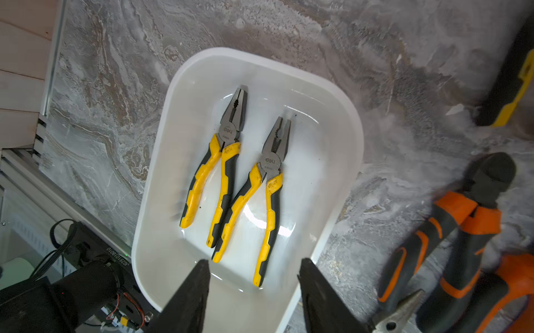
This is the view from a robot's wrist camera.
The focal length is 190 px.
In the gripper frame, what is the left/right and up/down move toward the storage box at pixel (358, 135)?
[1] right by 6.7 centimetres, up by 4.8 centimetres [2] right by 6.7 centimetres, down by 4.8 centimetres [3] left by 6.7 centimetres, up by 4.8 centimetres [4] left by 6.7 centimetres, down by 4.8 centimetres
1
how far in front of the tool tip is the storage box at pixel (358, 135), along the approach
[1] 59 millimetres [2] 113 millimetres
1
